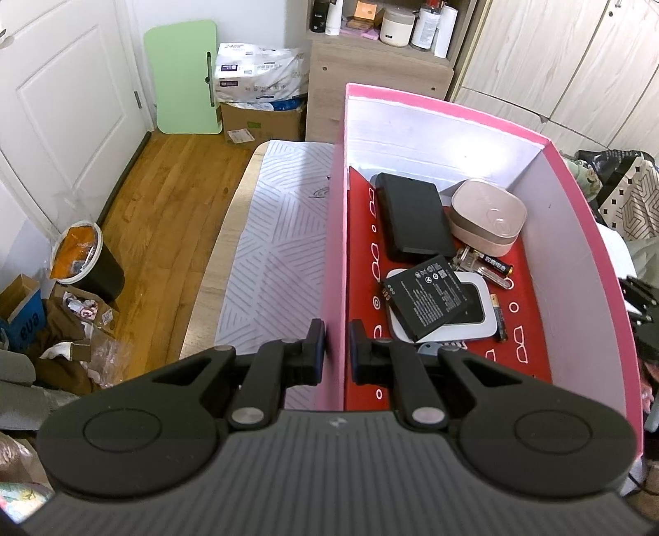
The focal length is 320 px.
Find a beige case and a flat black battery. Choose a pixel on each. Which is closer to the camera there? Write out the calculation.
Beige case: at (488, 215), depth ≈ 25.8 cm
Flat black battery: at (428, 297), depth ≈ 21.6 cm
Depths: 21.6 < 25.8
Closer to the camera: flat black battery
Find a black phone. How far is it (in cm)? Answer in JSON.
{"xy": [412, 217], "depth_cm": 25.7}
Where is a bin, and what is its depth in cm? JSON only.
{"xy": [85, 264], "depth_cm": 67.0}
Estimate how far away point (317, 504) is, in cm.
3.6
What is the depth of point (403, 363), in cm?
8.2
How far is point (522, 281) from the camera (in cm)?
25.8
